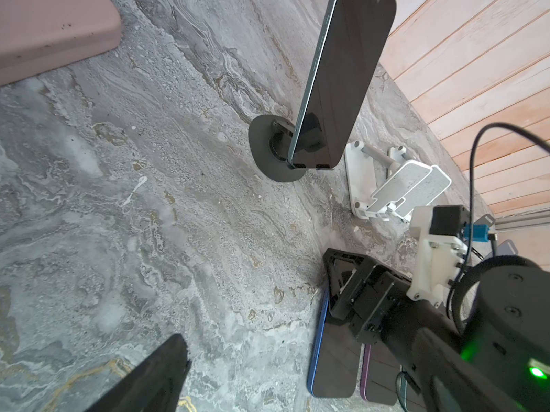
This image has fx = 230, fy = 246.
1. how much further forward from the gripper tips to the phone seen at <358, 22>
166 mm
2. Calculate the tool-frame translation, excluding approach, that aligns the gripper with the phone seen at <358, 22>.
Right 49 mm; up 132 mm
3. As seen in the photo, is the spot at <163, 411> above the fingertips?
No
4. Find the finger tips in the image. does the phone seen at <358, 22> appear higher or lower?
Higher
